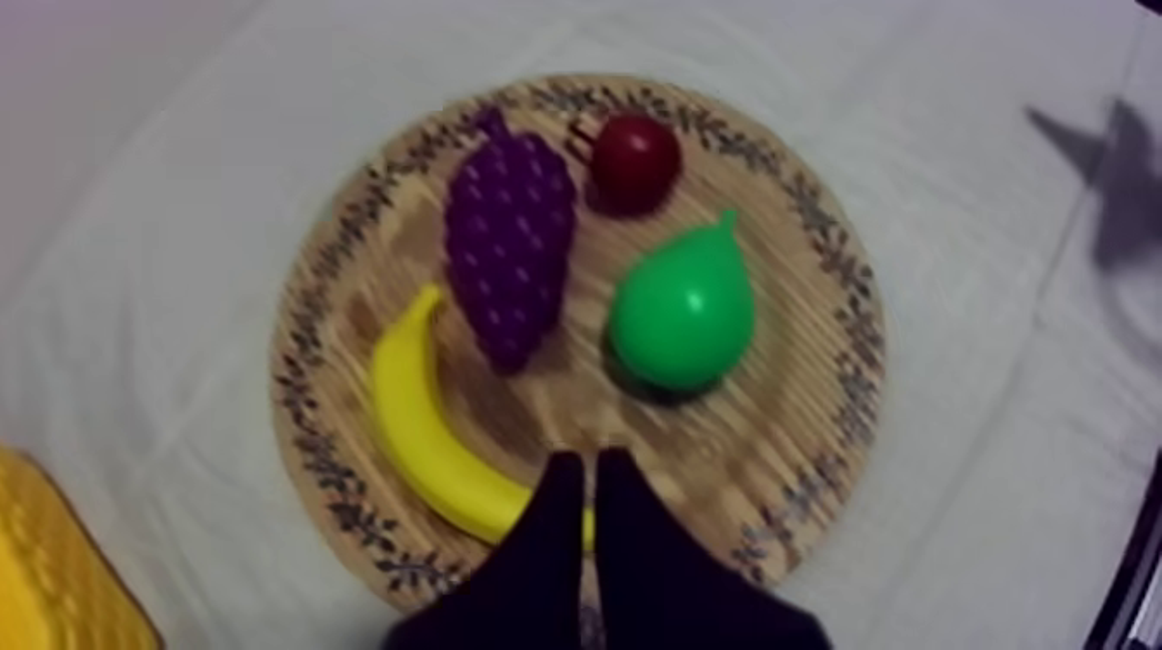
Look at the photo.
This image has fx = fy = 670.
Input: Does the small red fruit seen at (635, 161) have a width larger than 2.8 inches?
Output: No.
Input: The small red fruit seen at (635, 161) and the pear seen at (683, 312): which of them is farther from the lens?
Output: The small red fruit.
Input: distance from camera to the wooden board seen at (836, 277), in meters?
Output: 0.345 meters.
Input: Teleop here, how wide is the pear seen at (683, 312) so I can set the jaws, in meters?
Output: 0.068 meters.
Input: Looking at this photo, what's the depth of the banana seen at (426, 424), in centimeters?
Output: 30.1 centimeters.
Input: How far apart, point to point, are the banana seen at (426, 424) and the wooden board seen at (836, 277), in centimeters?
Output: 22.6 centimeters.
